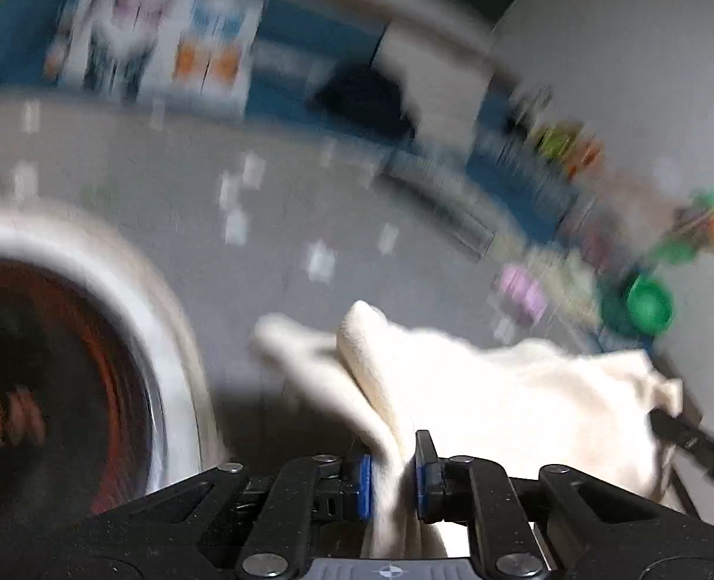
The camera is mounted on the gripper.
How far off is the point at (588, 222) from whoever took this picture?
1680 mm

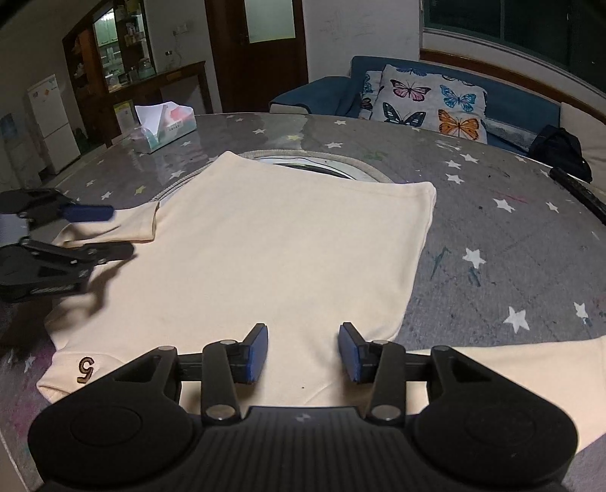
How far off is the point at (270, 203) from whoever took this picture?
284 mm

